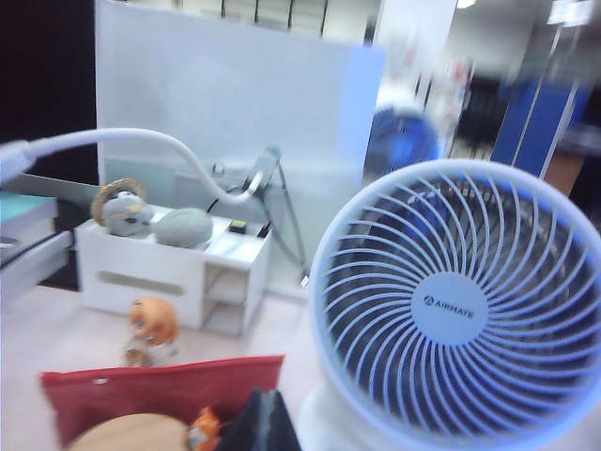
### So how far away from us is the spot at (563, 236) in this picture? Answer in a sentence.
The estimated depth of the spot at (563, 236) from the camera is 25.2 centimetres.

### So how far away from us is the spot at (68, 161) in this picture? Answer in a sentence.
The estimated depth of the spot at (68, 161) from the camera is 70.2 centimetres.

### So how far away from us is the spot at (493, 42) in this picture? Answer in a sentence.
The estimated depth of the spot at (493, 42) from the camera is 334.9 centimetres.

